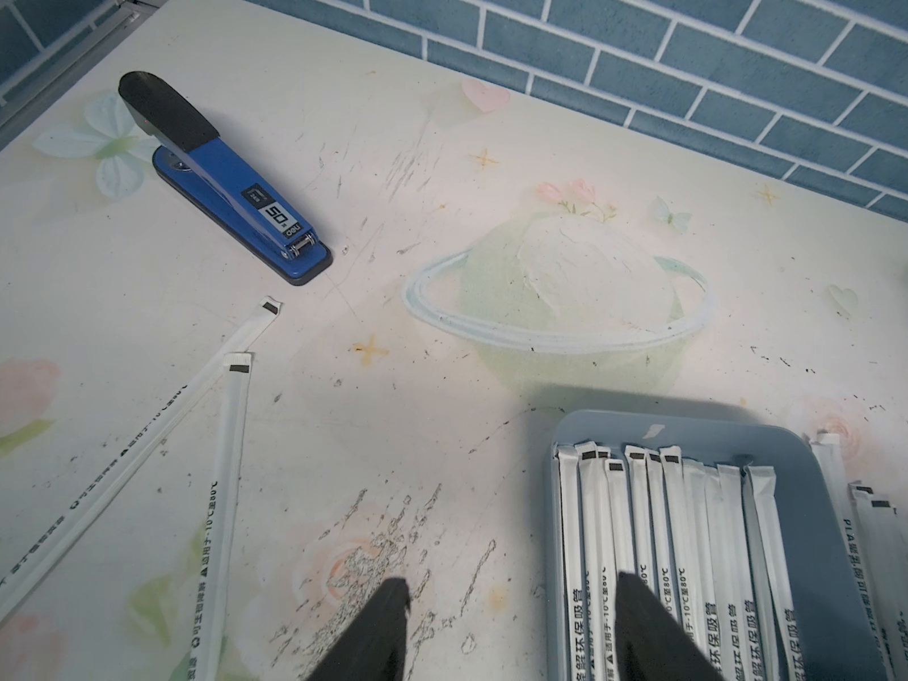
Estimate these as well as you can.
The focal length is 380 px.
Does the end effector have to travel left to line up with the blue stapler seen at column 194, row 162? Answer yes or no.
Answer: Yes
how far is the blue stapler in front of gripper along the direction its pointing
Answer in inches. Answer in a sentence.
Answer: Projected onto the approach axis, the distance from the fingertips to the blue stapler comes to 8.3 inches.
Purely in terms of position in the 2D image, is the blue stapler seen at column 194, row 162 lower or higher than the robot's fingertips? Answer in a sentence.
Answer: The blue stapler seen at column 194, row 162 is higher in the 2D image.
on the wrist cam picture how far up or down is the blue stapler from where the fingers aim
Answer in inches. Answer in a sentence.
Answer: Aligning the fingers with the blue stapler, as seen in the wrist camera, takes a vertical move of 3.4 inches up.
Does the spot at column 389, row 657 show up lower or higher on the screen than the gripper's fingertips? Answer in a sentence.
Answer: The spot at column 389, row 657 is lower in the shot.
